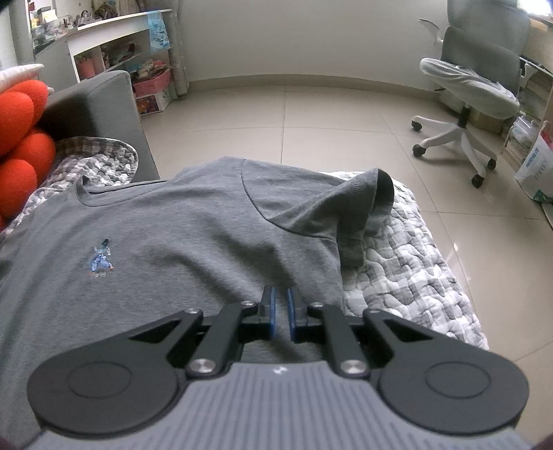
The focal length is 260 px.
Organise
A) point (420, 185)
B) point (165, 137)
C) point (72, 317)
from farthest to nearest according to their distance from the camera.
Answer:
point (165, 137) → point (420, 185) → point (72, 317)

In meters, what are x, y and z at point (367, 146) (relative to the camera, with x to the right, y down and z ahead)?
(0.437, -0.404, 1.155)

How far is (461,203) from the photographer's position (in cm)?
88.8

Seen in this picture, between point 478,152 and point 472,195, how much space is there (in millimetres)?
472

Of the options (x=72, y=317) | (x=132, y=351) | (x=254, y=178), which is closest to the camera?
(x=132, y=351)

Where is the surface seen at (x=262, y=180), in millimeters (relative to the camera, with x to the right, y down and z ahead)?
(-18, -59, 306)

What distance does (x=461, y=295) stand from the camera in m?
0.216

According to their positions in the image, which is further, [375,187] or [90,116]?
[90,116]

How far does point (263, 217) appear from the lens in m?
0.257

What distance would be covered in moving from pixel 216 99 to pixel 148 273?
1.715 m

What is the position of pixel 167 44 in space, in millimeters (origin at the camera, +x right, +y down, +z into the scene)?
(-704, -1178, 1209)

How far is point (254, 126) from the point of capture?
1.309 metres

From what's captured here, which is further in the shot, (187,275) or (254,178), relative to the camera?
(254,178)

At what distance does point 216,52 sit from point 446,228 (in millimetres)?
1882

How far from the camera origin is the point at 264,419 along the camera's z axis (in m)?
0.042

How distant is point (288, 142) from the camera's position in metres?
1.185

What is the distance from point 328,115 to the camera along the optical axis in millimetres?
1377

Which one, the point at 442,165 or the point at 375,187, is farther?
the point at 442,165

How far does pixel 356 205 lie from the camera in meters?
0.226

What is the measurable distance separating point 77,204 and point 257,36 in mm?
1807

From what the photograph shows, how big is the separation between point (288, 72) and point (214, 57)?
1.916 feet

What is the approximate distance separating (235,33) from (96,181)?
1.676 meters

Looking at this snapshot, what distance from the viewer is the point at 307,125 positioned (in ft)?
4.251
